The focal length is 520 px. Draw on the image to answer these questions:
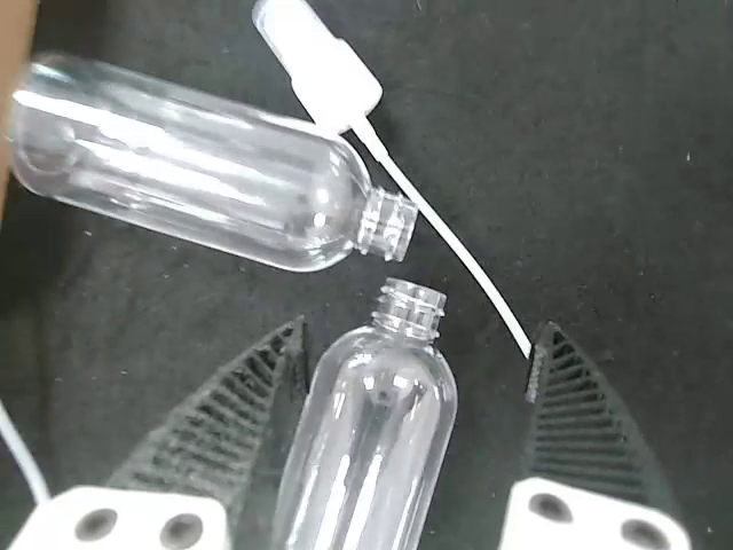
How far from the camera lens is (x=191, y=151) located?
0.465ft

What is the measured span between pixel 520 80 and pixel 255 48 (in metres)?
0.093

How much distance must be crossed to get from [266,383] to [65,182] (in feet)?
0.282

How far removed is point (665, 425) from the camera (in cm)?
17.0

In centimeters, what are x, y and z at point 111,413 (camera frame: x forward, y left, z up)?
(17.4, 8.2, -4.8)

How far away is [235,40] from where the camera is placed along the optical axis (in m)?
0.184

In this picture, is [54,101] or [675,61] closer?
[54,101]

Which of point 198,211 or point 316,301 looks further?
point 316,301

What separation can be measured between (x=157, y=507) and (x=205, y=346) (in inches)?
4.02

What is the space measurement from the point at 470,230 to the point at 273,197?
0.071 m

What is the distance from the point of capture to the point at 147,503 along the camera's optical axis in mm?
76

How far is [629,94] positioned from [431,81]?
69 millimetres

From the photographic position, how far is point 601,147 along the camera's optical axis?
7.08 inches

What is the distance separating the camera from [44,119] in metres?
0.140

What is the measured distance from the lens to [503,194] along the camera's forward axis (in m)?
0.179

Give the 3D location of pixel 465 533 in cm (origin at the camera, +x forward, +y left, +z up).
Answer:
(16.9, -3.4, -8.6)

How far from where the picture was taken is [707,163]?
0.585ft

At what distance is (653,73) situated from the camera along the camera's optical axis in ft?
0.596

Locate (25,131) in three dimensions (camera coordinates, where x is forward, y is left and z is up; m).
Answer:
(0.141, 0.090, 0.037)

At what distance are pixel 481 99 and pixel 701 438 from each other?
13.4cm
